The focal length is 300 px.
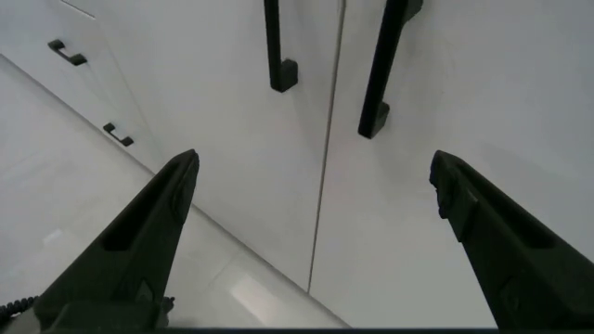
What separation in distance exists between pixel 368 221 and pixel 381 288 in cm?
11.6

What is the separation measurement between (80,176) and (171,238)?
1.015 m

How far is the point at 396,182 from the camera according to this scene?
0.742ft

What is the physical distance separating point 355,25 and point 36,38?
0.879 metres

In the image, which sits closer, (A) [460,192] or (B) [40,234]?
(A) [460,192]

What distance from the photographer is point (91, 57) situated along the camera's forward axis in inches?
21.76

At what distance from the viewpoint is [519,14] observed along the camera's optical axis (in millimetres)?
118

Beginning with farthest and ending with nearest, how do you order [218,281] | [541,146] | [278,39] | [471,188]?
[218,281], [278,39], [541,146], [471,188]

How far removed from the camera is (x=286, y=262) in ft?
1.758

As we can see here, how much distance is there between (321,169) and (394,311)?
8.59 inches

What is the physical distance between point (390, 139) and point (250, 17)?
132 millimetres

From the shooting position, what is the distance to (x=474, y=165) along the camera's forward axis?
6.83 inches

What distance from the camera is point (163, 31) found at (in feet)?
1.025

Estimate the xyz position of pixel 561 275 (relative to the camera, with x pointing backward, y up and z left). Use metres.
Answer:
(-0.066, -0.024, -0.059)

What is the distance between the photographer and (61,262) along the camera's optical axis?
0.776 meters

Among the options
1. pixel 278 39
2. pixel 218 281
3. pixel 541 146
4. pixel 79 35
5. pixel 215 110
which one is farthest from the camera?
pixel 218 281

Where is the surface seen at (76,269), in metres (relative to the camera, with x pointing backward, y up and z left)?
(-0.067, -0.023, 0.049)

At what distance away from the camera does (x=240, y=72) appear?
266mm

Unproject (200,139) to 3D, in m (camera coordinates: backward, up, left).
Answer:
(-0.433, 0.040, 0.134)

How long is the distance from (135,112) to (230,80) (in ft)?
1.291

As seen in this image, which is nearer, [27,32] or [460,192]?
[460,192]

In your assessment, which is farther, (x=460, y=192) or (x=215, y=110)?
(x=215, y=110)

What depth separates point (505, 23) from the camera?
123 mm
